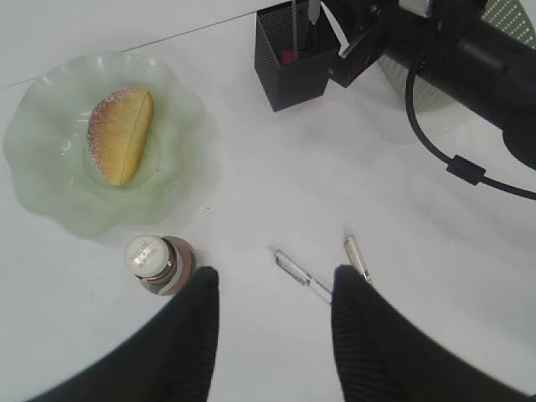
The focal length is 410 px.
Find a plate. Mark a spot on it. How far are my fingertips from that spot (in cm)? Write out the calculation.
Where the fingertips would meet: at (276, 296), depth ≈ 12.0 cm
Plate: at (59, 184), depth ≈ 47.2 cm
Forward = object depth - fingertip depth = 47.2 - 12.0 = 35.2 cm
Right of the fingertips ≈ -24.1 cm
Down from the fingertips ≈ -3.5 cm
Total distance = sqrt(forward^2 + right^2 + down^2) = sqrt(35.2^2 + (-24.1)^2 + (-3.5)^2) = 42.8 cm
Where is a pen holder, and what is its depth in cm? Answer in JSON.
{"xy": [291, 83], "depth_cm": 47.4}
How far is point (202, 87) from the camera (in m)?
0.542
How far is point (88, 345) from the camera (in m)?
0.450
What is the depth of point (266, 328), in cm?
46.3
